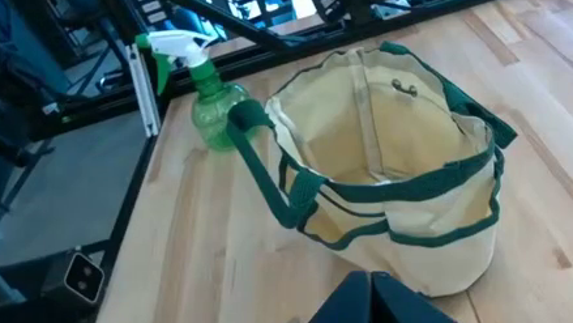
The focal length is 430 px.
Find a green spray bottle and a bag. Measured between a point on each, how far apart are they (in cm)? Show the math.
Green spray bottle: at (174, 45), depth ≈ 51.0 cm
Bag: at (383, 186), depth ≈ 25.5 cm
Difference across the image ≈ 29.5 cm
Depth difference = 51.0 − 25.5 = 25.5 cm
Straight-line distance = √(difference across the image² + depth difference²) = √(29.5² + 25.5²) = 39.0 cm
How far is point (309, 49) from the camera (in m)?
0.715
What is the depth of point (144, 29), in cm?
66.2
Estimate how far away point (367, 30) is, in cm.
70.5
